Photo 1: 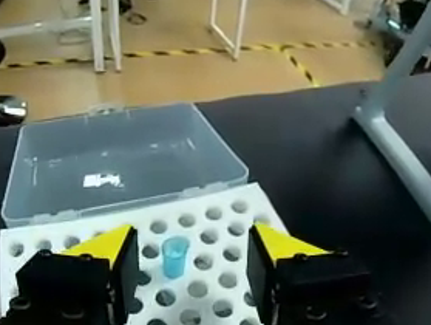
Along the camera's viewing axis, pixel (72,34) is seventy-six inches out.
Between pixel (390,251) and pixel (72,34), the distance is eighty-eight inches.
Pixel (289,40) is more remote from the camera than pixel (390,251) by seventy-eight inches.
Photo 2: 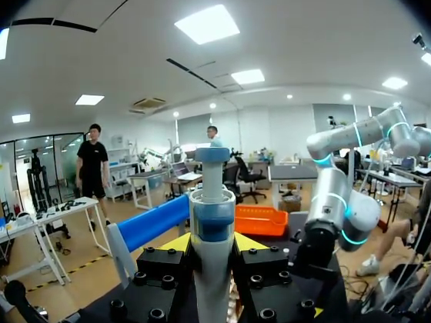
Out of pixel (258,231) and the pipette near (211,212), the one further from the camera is pixel (258,231).
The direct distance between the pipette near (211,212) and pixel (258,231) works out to twenty-eight inches.
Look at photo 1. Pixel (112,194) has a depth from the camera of nine inches.
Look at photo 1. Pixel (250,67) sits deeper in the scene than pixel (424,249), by sixty-five inches.
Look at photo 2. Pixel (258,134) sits two hundred six inches from the camera.
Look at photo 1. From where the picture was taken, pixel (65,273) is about three inches away.
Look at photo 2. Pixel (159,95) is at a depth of one hundred forty-three inches.
